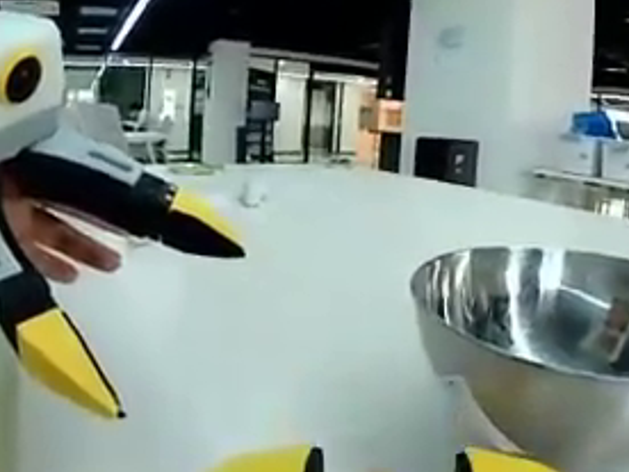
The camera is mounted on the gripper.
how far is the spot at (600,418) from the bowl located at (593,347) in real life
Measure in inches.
~4.9 in
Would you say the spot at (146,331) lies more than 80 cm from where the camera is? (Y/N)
N
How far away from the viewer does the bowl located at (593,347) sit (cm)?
I'd say 25.1 cm.
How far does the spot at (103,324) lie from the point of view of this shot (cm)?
Estimated at 38.4 cm.
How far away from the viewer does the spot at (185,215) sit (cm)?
I'd say 25.3 cm.
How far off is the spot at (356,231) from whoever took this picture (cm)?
Close to 78.4 cm.
